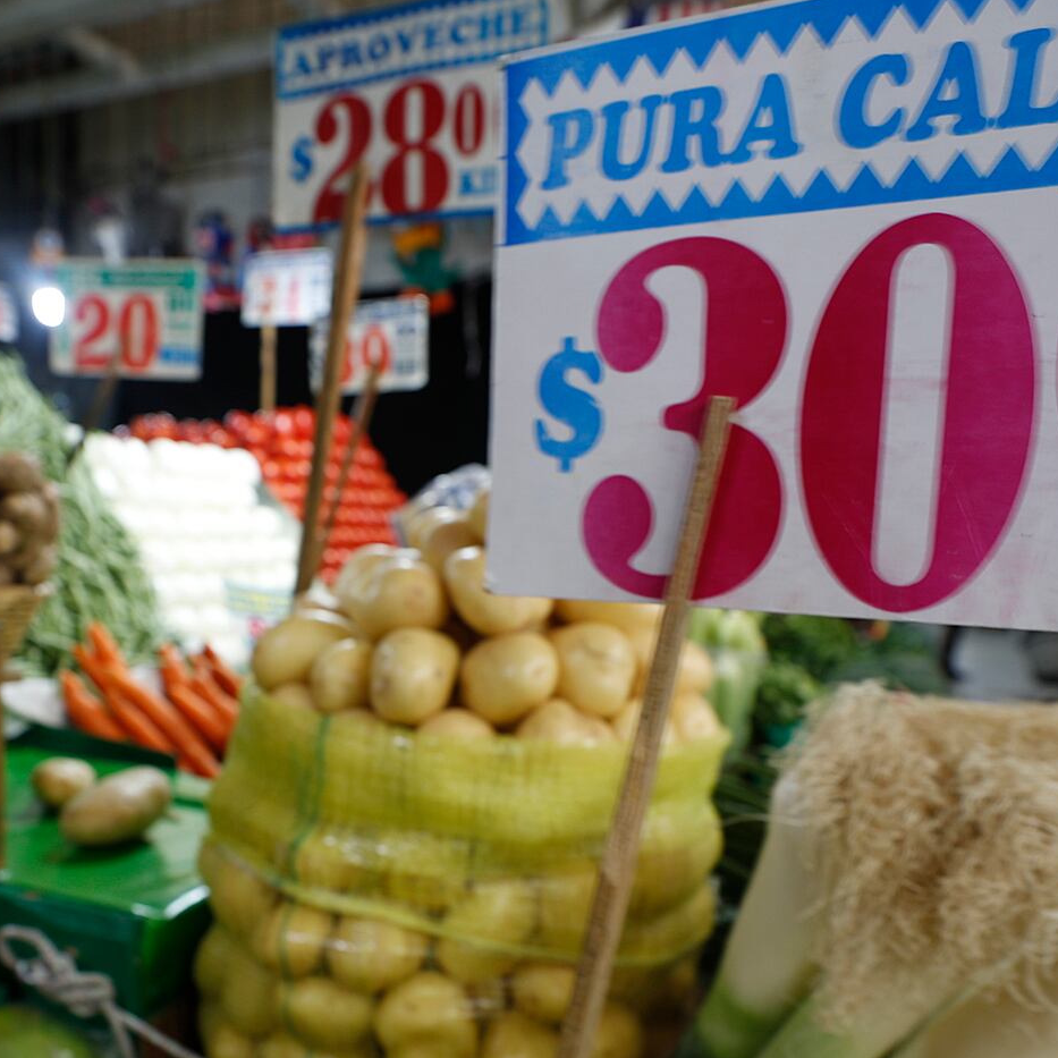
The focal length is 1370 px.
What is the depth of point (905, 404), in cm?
50.5
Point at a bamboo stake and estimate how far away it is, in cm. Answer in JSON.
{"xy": [331, 371], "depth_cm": 94.3}
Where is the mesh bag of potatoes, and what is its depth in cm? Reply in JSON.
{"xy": [432, 891], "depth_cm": 80.4}
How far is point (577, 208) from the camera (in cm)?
54.4
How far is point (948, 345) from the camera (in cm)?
49.7
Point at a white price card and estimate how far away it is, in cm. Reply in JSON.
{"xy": [400, 103], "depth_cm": 110.8}
